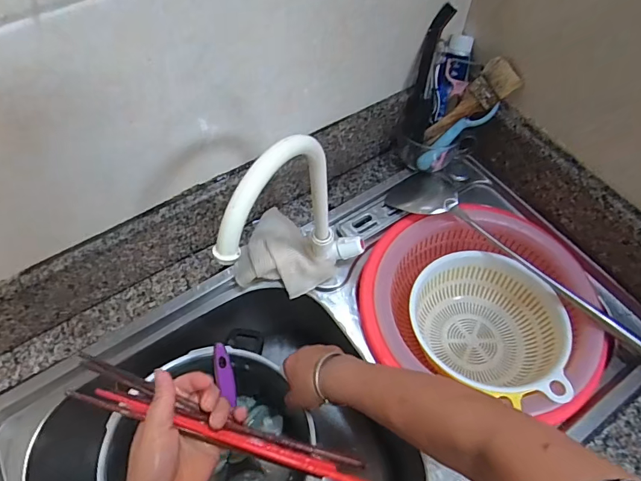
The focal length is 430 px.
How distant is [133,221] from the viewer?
545mm

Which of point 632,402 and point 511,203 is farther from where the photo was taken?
point 511,203

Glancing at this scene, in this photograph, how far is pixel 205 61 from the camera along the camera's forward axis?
44.7 centimetres

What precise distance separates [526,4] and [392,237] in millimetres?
363

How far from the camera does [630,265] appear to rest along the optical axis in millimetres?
572

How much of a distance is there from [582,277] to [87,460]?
707mm

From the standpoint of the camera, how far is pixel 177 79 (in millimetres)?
443

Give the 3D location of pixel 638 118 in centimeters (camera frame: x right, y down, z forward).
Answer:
(44.1, -16.9, 59.2)

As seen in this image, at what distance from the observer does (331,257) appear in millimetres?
599

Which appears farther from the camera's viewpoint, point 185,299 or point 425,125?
point 425,125

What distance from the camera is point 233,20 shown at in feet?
1.417

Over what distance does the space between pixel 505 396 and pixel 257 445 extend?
300 mm

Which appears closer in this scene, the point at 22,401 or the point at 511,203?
the point at 22,401

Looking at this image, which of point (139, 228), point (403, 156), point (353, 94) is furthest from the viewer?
point (403, 156)

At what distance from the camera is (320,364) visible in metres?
0.509

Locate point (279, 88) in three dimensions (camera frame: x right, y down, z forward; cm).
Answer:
(-5.0, -18.8, 52.9)

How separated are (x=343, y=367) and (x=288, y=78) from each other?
350mm

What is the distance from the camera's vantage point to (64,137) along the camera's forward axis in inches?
16.46

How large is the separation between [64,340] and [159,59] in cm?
39.7

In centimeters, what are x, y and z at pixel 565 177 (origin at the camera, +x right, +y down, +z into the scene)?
(34.3, -8.8, 59.9)

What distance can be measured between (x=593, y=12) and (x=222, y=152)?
0.486m

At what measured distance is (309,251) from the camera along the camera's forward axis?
610mm

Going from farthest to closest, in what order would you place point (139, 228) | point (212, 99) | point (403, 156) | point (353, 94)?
point (403, 156) > point (353, 94) > point (139, 228) > point (212, 99)
